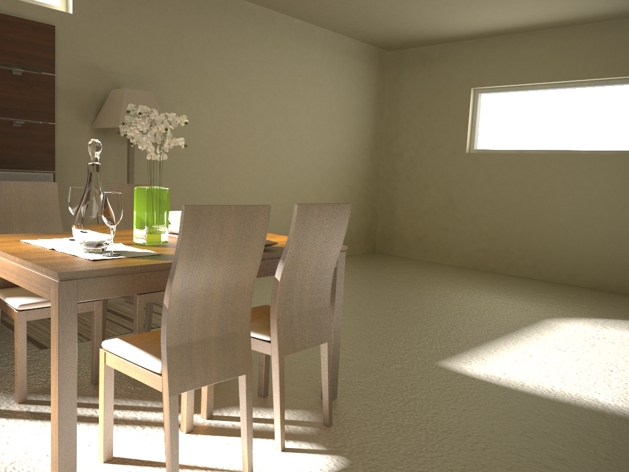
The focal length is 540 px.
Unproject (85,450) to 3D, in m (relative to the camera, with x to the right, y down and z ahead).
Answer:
(-0.91, 0.85, 2.16)

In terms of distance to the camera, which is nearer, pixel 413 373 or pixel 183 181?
pixel 413 373

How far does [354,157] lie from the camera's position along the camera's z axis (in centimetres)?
770

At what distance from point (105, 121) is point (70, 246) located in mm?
2851

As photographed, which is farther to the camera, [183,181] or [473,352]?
[183,181]

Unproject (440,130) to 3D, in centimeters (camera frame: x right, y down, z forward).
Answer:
(173, -145, 749)

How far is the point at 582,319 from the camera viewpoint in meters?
4.79

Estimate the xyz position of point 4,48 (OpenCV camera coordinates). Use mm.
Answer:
(-2437, -1476, 4284)

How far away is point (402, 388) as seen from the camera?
297 centimetres

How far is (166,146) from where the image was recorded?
2372 millimetres

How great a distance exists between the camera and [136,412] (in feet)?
8.26

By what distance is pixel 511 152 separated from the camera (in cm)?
692

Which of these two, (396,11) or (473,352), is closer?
(473,352)

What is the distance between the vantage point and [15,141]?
174 inches

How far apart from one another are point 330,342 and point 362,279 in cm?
369

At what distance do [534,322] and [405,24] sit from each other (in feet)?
12.8

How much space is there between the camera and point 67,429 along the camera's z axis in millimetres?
1762

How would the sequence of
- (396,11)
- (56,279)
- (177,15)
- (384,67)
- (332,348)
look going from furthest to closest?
1. (384,67)
2. (396,11)
3. (177,15)
4. (332,348)
5. (56,279)

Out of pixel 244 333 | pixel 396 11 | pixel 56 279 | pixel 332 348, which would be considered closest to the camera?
pixel 56 279

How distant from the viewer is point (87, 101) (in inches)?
191

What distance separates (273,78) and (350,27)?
1.29 metres

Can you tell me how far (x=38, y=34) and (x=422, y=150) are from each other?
500cm

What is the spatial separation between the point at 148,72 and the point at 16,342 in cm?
343
